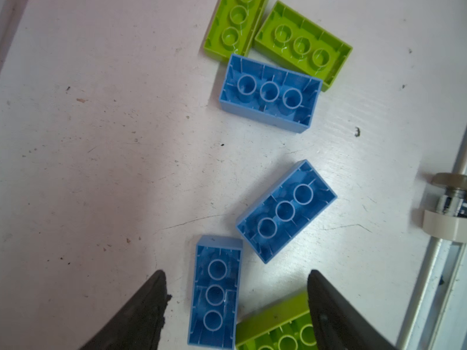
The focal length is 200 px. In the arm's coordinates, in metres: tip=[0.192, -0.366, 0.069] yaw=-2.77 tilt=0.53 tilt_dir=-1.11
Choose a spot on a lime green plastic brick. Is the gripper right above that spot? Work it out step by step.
Lime green plastic brick: at (290, 39)
Going straight down, the gripper lands at: (237, 256)
Gap right in the picture ≈ 0.038 m
Gap up in the picture ≈ 0.145 m
Picture right, in the arm's axes = (cos(yaw), sin(yaw)) = (cos(-2.77), sin(-2.77)) = (-0.932, -0.363)
Picture up, in the arm's axes = (-sin(yaw), cos(yaw)) = (0.363, -0.932)
Move = gap right · picture right + gap up · picture up = 0.038 · (-0.932, -0.363) + 0.145 · (0.363, -0.932) = (0.017, -0.149) m
Target = tip + move = (0.192, -0.366) + (0.017, -0.149) = (0.209, -0.515) m
Length of the move = √(0.017² + (-0.149)²) = 0.150 m
Lined up (within 0.02 m)? 0.150 ≥ 0.02, so no
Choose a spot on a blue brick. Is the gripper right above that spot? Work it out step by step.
Blue brick: at (300, 194)
Going straight down, the gripper lands at: (237, 256)
Gap right in the picture ≈ 0.044 m
Gap up in the picture ≈ 0.039 m
Picture right, in the arm's axes = (cos(yaw), sin(yaw)) = (cos(-2.77), sin(-2.77)) = (-0.932, -0.363)
Picture up, in the arm's axes = (-sin(yaw), cos(yaw)) = (0.363, -0.932)
Move = gap right · picture right + gap up · picture up = 0.044 · (-0.932, -0.363) + 0.039 · (0.363, -0.932) = (-0.027, -0.052) m
Target = tip + move = (0.192, -0.366) + (-0.027, -0.052) = (0.165, -0.418) m
Length of the move = √((-0.027)² + (-0.052)²) = 0.059 m
Lined up (within 0.02 m)? 0.059 ≥ 0.02, so no
